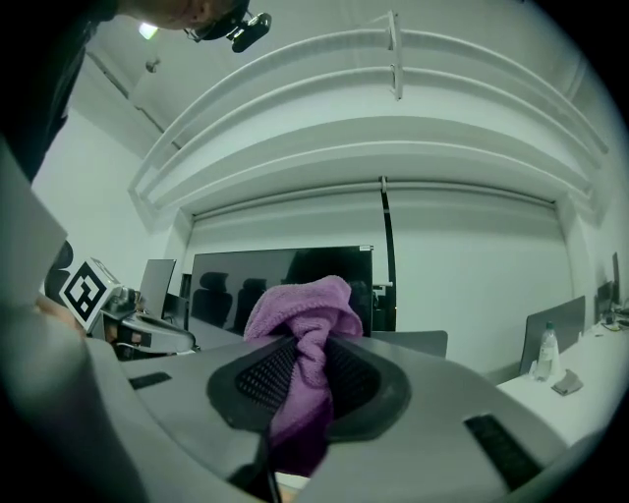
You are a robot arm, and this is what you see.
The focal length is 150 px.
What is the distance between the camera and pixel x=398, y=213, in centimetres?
Depth: 73.2 centimetres.
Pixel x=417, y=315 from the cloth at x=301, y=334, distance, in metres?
Straight line: 0.726 metres.
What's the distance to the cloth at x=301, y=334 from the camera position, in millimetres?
94 millimetres from the camera.
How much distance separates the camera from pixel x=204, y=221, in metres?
Approximately 1.186 metres.
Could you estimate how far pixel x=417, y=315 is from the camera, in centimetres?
Its depth is about 58.6 centimetres.
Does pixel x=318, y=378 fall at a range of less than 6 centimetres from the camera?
no
